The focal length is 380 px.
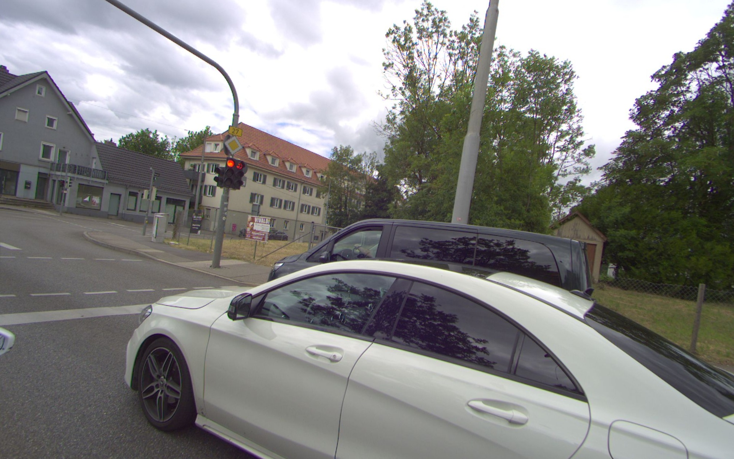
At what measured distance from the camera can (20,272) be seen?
729cm

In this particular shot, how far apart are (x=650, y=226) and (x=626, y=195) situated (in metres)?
2.14

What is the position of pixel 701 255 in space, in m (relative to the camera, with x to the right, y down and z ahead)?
(16.92, 0.76, 19.17)

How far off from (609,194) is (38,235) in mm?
27803

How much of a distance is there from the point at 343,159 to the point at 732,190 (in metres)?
32.9

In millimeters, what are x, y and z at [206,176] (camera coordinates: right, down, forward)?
(-21707, -8214, 50498)

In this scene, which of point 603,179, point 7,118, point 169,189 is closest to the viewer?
point 603,179

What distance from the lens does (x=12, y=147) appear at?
33.5 m

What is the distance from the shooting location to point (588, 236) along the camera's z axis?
842 inches

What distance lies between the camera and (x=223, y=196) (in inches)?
1915

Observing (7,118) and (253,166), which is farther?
(253,166)

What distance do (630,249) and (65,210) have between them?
44116mm

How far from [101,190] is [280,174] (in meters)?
22.9

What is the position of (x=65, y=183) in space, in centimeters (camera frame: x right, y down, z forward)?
(-2525, -455, 3139)

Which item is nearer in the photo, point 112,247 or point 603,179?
point 112,247

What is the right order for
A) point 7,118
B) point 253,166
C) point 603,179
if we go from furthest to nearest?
point 253,166
point 7,118
point 603,179

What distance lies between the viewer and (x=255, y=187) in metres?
52.2

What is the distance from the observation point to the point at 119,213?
3793 cm

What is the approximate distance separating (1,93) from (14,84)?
2341mm

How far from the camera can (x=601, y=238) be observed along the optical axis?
21.1m

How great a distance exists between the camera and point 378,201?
152ft

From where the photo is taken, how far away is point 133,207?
39081 mm

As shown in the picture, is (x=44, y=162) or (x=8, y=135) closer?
(x=8, y=135)
